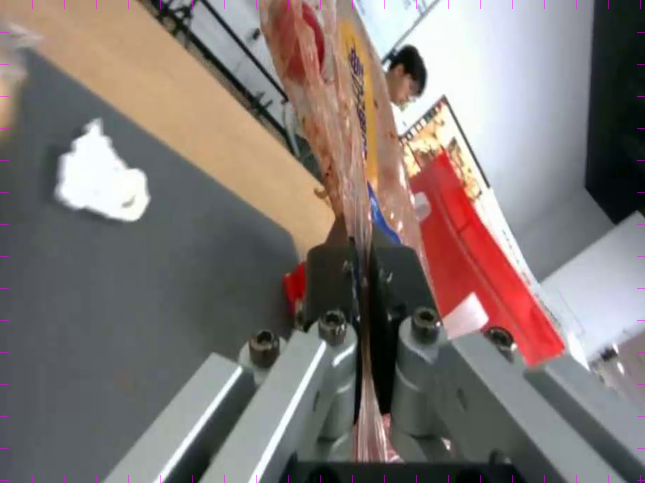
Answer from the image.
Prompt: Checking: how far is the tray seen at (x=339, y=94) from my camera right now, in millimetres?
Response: 137 millimetres.

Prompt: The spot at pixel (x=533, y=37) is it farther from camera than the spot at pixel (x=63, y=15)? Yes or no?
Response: Yes.

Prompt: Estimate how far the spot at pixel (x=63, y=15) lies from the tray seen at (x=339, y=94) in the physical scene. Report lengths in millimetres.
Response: 429 millimetres.

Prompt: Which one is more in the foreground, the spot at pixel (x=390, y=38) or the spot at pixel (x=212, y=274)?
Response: The spot at pixel (x=212, y=274).

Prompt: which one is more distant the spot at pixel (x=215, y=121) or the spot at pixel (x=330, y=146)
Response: The spot at pixel (x=215, y=121).

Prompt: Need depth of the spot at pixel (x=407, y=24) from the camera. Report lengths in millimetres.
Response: 3138 millimetres.

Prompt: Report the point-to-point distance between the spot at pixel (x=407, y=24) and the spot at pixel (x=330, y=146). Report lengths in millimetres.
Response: 3446 millimetres.

